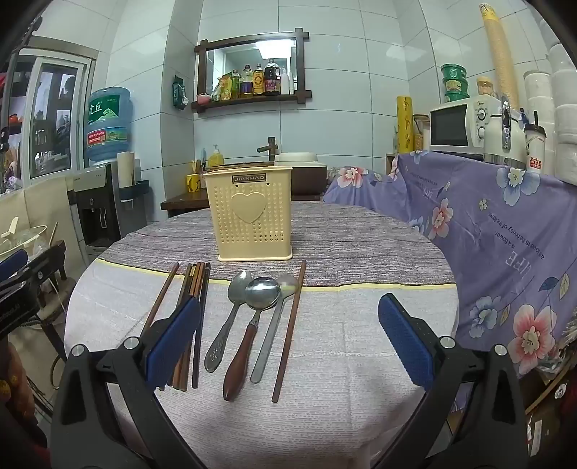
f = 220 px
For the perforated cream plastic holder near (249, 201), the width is 5.2 in.
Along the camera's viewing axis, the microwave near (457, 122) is 25.9 in out.
